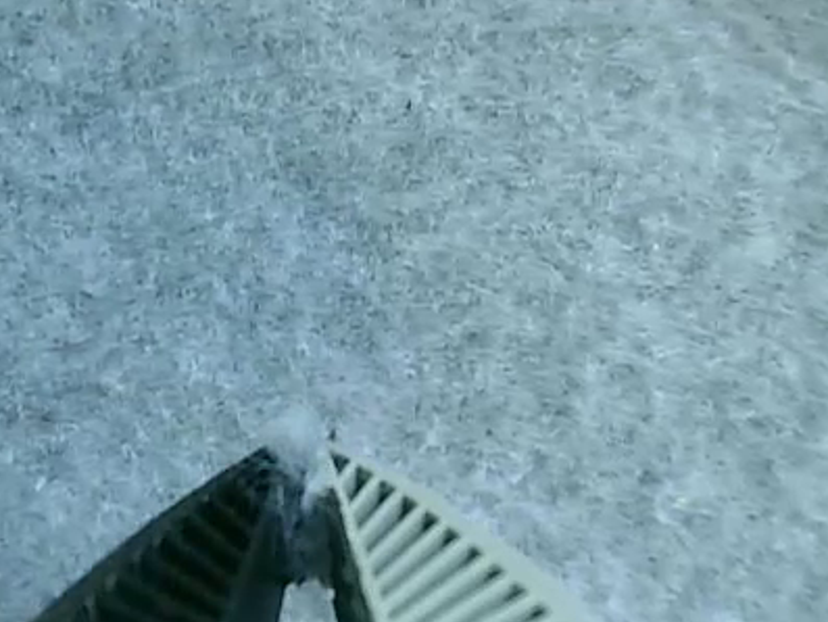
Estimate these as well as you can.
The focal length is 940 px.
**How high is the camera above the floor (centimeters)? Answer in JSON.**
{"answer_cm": 17.2}

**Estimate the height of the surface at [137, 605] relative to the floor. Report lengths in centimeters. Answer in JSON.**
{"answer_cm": 7.3}

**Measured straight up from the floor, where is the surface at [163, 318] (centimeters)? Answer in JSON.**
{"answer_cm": 0.0}

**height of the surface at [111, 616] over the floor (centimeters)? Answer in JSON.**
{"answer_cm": 7.5}

